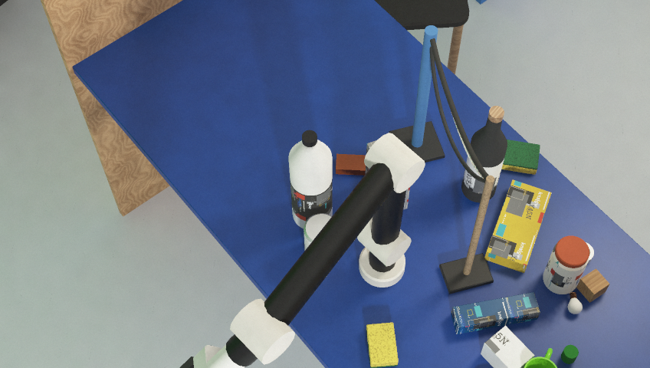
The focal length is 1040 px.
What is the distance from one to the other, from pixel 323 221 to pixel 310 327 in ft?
0.725

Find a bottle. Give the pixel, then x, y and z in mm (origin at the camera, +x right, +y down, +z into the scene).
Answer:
(487, 154), at (335, -61, 2135)

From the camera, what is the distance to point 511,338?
6.799 feet

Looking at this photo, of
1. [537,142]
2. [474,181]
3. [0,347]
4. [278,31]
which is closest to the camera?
[474,181]

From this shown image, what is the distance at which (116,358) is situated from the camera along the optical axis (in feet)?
9.556

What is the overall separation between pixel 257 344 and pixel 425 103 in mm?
740

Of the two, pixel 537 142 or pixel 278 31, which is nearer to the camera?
pixel 278 31

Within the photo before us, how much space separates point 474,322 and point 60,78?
1848 mm

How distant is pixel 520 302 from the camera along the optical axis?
213.7 centimetres

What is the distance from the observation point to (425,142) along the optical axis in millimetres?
2364

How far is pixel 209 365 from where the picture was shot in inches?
70.93

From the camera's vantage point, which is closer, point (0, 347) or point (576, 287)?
point (576, 287)

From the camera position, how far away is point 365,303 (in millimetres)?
2181

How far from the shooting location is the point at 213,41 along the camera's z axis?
253.4 centimetres

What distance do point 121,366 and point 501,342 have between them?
1256 millimetres

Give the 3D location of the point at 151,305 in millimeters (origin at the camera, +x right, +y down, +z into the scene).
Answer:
(-501, 350, 2993)

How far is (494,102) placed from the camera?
3341 mm

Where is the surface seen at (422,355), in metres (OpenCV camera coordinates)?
(0.200, 0.350, 2.122)
